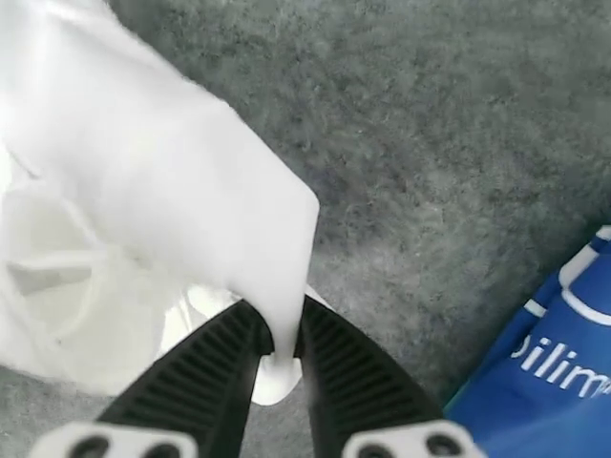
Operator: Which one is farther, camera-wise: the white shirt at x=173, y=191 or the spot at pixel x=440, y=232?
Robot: I'd go with the spot at pixel x=440, y=232.
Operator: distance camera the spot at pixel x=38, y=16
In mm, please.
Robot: The depth is 147 millimeters.
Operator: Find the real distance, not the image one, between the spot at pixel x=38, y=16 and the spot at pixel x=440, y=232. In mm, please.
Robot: 185 millimeters or so.
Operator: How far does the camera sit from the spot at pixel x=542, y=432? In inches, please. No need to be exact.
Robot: It's 8 inches away.
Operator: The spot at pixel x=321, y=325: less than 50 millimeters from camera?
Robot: no
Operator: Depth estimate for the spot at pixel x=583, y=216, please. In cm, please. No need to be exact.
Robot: That's 21 centimeters.
